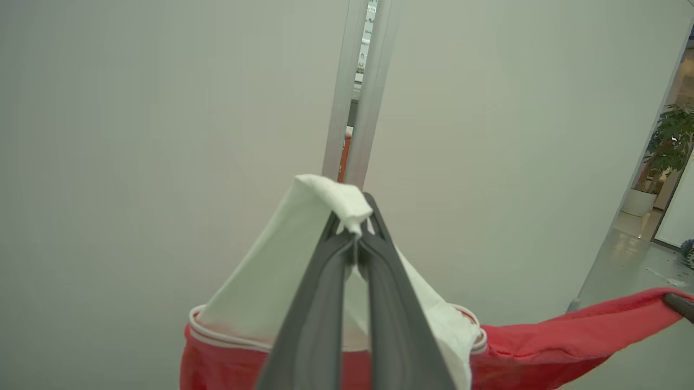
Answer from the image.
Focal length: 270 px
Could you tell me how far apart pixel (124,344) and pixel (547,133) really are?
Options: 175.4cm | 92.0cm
92.0cm

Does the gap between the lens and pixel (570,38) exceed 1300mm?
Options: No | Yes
No

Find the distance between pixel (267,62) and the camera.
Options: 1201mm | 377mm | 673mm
377mm

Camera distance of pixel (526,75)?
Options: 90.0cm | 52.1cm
52.1cm

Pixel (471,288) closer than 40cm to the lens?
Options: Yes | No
No

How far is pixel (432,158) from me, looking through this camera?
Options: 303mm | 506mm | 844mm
506mm

